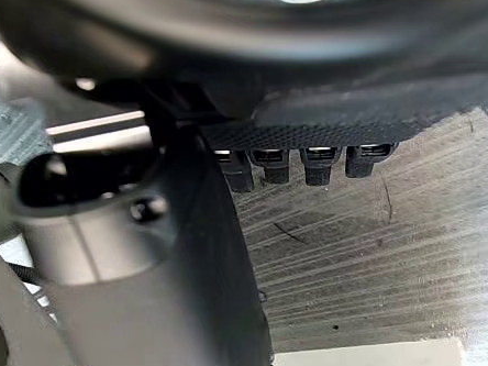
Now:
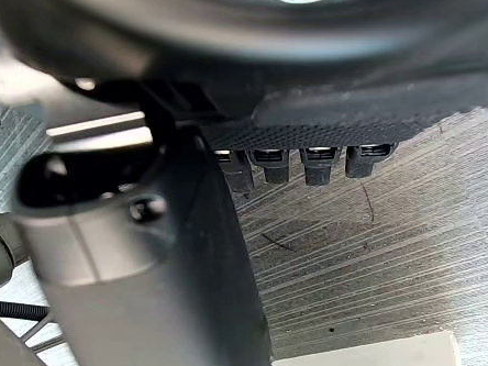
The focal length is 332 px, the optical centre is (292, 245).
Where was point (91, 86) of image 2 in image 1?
on the gripper
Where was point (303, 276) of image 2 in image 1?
[312, 270]
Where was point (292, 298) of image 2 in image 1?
[299, 291]
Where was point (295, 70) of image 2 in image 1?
on the gripper
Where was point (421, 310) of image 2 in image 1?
[431, 315]
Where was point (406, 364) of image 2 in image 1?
out of view
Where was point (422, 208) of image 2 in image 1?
[443, 209]
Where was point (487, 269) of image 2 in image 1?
out of view
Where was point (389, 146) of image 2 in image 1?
on the gripper
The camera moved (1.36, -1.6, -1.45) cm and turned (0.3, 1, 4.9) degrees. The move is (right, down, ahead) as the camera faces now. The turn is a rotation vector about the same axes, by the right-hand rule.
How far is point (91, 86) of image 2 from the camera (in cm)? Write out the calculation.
In image 1: it moves with the camera, so can't triangulate
Estimated depth ≈ 5.0 cm
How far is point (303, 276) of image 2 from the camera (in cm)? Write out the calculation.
In image 1: (312, 270)
Lens distortion: small
Without the rotation = (312, 270) rotated by (-0.3, -1, -4.9) degrees = (308, 270)
Parallax in y = 270 − 276 = -6 px, too small to triangulate
Estimated depth ≈ 84.0 cm
